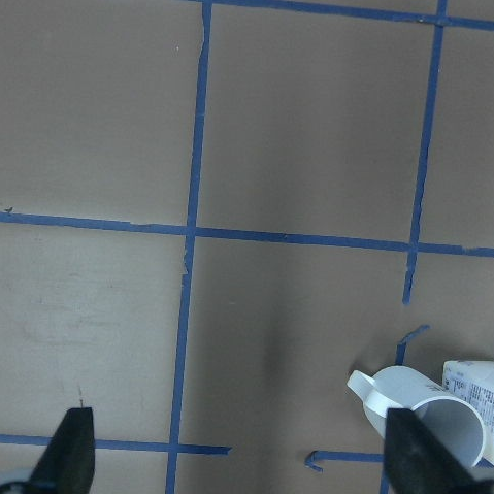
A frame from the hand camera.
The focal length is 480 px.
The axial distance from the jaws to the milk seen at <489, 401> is 28.5 centimetres.
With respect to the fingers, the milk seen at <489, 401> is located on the right.
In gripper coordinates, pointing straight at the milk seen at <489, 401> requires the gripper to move down.
